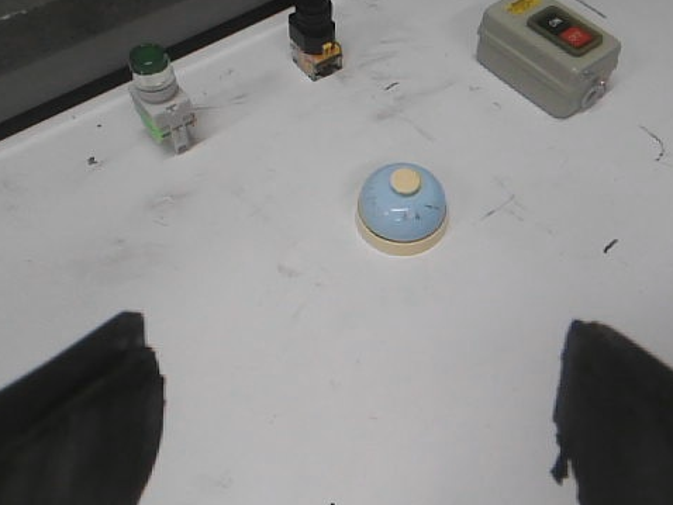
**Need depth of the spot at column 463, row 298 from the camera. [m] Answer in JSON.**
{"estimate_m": 0.439}

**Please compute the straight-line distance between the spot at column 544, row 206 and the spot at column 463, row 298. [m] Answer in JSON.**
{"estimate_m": 0.098}

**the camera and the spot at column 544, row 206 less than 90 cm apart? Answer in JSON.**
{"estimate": true}

